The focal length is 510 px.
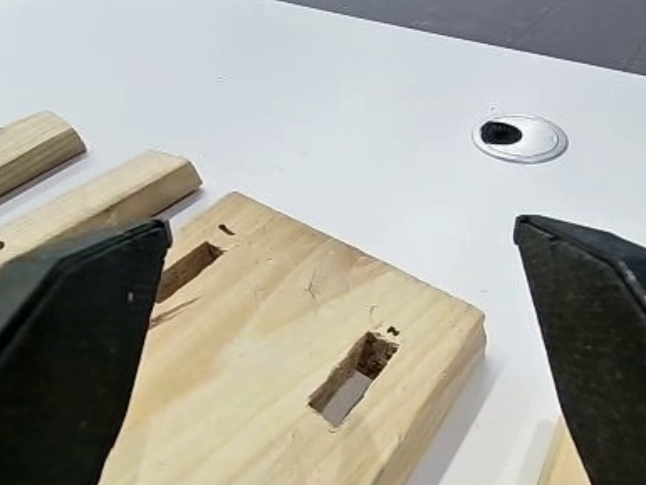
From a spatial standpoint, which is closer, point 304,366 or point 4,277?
point 4,277

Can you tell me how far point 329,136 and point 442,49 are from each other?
159 mm

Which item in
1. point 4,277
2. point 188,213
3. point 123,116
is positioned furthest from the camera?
point 123,116

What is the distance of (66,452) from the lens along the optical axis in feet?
0.229

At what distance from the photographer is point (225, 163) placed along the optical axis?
32.0 cm

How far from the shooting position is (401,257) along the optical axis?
248mm

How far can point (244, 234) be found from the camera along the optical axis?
22.8 cm

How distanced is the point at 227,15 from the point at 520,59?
0.305 meters

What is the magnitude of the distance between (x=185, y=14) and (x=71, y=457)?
55.0 cm

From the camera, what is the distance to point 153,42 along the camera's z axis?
48.0 centimetres

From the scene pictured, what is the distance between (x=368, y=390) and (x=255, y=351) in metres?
0.041

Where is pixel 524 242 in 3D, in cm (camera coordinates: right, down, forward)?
(3.9, 0.0, 9.8)

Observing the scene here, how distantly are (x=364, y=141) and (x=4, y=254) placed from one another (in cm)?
20.7

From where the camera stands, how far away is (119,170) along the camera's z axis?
28.5 cm

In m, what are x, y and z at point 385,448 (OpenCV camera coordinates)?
(0.018, 0.060, 0.154)

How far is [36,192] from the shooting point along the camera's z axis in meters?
0.311

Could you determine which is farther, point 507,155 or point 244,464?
point 507,155

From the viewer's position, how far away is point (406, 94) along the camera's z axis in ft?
1.200

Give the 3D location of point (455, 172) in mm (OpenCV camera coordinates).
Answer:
(77, -41, 292)

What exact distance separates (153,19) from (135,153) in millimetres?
269

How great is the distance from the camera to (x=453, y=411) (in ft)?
0.612

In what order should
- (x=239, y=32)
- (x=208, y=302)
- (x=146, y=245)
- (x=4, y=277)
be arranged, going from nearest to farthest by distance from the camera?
(x=4, y=277) < (x=146, y=245) < (x=208, y=302) < (x=239, y=32)

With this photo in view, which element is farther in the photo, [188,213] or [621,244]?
[188,213]
